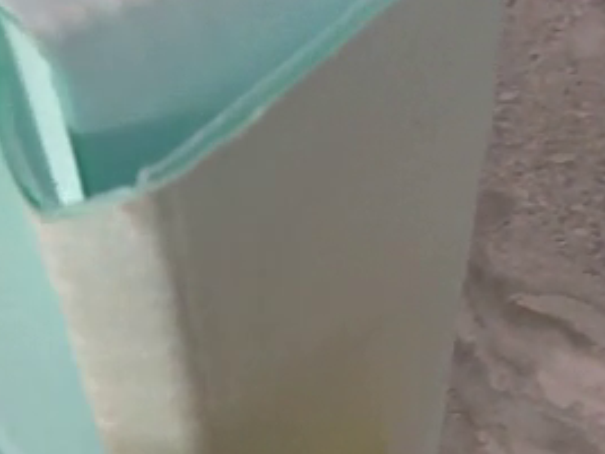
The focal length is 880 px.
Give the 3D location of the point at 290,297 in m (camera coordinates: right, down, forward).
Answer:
(-0.001, 0.005, 0.070)

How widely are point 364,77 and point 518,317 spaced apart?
0.18 metres

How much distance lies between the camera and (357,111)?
0.07 meters

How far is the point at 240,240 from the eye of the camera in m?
0.06

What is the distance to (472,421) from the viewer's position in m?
0.23

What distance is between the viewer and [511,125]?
0.24 metres

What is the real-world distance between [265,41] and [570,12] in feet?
0.67

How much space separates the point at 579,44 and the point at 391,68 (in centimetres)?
19.3

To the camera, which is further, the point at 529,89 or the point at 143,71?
the point at 529,89

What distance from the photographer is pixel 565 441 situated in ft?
0.73

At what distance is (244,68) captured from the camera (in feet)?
0.21

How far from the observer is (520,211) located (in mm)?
238

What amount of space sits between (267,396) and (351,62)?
0.03 metres

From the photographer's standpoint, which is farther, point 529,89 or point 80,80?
point 529,89

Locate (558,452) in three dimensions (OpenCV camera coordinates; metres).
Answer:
(0.062, 0.055, 0.223)

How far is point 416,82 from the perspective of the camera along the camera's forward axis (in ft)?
0.24

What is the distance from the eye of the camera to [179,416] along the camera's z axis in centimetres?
6.6

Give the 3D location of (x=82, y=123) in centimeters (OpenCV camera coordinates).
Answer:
(-1.4, -0.7, 5.6)

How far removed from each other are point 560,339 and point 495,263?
0.99 inches
